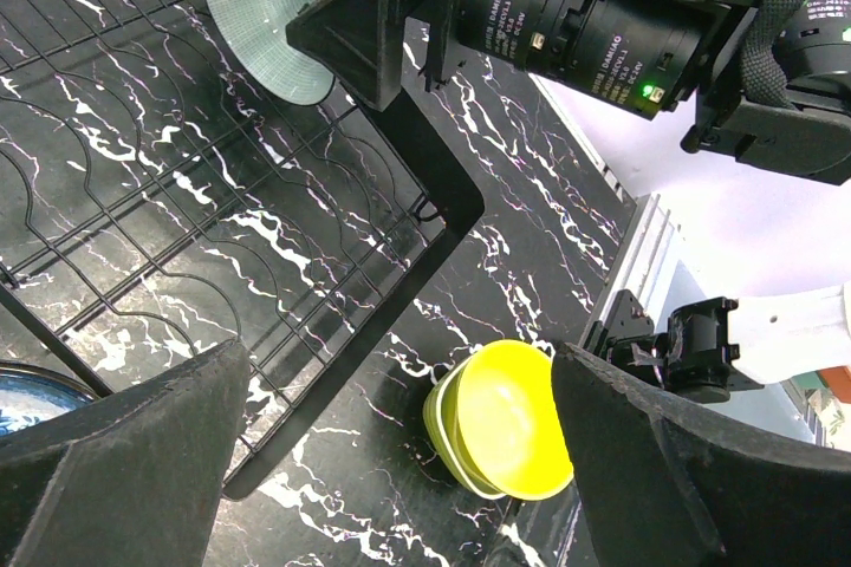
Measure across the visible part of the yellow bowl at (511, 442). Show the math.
True size ~ 10.8 cm
Edges: (489, 346), (520, 497)
Size in pixels = sqrt((520 - 489)**2 + (497 - 346)**2) = 154 px
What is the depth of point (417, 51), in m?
0.505
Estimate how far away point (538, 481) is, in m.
0.366
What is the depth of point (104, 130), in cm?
32.0
